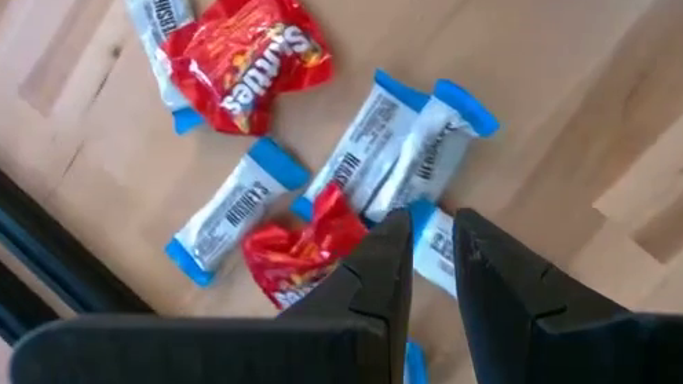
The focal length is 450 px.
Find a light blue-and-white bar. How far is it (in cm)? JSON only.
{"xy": [433, 245], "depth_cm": 21.2}
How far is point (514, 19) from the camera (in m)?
0.210
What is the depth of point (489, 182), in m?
0.223
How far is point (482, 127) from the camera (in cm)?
20.2
